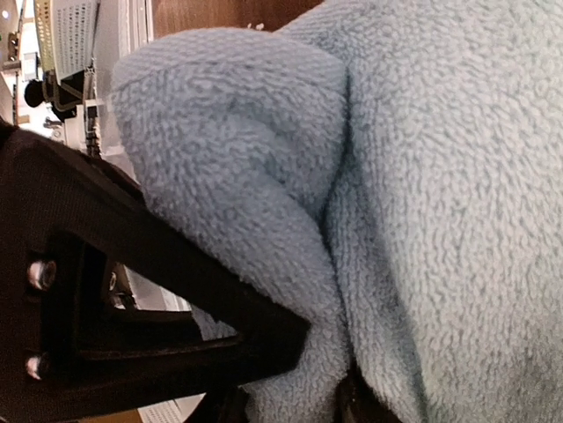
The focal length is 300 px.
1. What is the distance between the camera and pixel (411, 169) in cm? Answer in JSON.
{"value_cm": 5.1}
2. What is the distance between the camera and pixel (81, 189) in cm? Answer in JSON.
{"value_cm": 4.4}
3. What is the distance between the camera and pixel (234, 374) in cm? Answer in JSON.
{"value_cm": 6.3}
